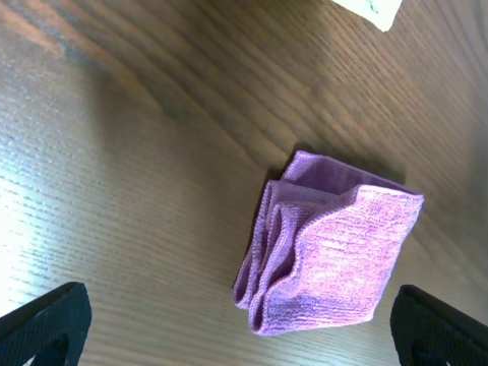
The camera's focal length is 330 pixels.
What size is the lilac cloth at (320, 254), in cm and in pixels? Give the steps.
Actual span ≈ 13.4 cm
Opposite edges: (291, 331), (354, 168)
Apparent span = √((354 - 291)² + (331 - 168)²) = 175 px
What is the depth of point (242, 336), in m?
0.27
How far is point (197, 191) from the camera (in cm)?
22.6
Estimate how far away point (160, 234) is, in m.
0.22
